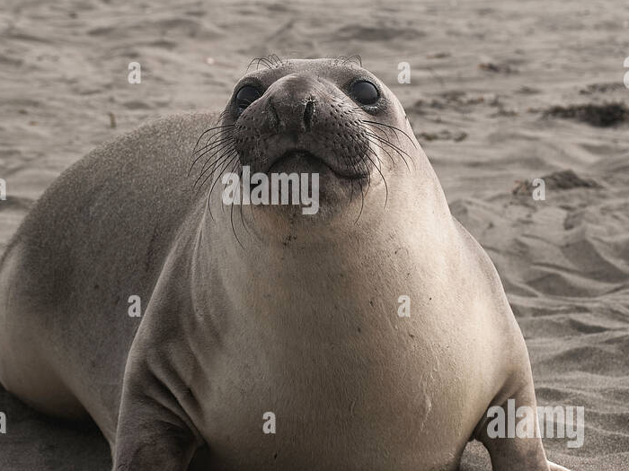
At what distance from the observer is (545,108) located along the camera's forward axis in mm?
6820

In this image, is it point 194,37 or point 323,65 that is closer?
point 323,65

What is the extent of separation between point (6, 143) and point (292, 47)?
8.46ft

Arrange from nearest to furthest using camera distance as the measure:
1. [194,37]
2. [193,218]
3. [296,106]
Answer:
[296,106]
[193,218]
[194,37]

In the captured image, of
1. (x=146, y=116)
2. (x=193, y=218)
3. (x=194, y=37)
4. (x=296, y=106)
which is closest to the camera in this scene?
(x=296, y=106)

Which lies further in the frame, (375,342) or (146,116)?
(146,116)

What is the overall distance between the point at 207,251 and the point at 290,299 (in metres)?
0.29

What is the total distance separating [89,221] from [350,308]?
1224 millimetres

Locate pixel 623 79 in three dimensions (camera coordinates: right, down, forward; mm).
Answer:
(1764, -894, 7550)

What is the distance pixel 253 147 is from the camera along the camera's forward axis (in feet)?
7.90

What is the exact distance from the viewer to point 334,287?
249cm

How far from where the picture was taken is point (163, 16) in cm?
908

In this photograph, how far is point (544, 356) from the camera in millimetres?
3740

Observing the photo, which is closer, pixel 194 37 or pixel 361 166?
pixel 361 166

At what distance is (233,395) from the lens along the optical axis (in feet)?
8.65

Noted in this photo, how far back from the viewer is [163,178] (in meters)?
3.36

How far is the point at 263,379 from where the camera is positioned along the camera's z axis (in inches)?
102

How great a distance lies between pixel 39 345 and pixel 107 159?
55 centimetres

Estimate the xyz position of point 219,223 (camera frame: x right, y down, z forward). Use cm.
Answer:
(-19, -2, 265)

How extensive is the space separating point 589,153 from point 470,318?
11.3 ft

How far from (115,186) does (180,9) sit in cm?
608

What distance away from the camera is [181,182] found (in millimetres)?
3268

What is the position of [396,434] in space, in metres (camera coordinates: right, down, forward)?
(0.16, 0.40, 2.63)
